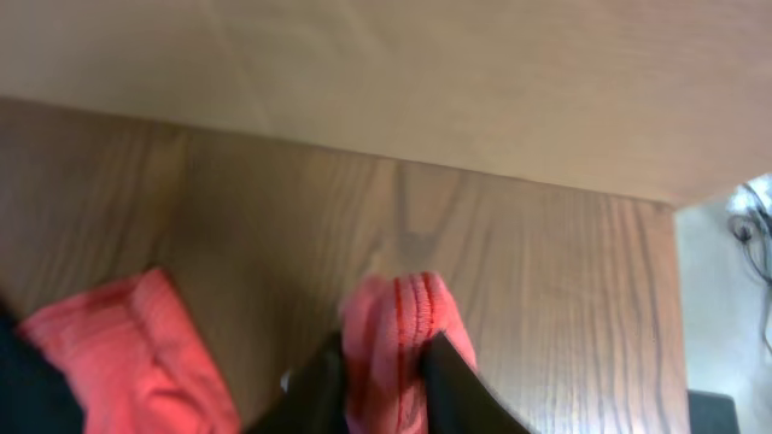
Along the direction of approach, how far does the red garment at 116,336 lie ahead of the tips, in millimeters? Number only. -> 153
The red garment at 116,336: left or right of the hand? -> left
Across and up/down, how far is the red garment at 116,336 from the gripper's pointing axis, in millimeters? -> left by 200, down by 132
